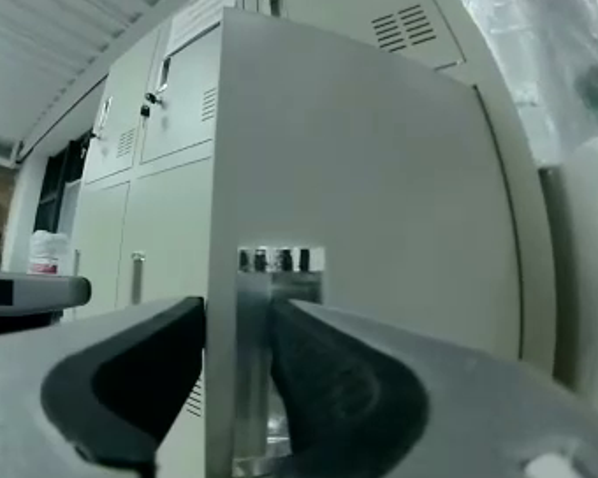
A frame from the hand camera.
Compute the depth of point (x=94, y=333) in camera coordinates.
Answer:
6.5 centimeters
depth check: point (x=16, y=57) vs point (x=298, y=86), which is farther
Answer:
point (x=16, y=57)
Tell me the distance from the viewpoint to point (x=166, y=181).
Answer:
41.1 centimeters
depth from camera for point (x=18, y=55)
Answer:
116.4 centimeters
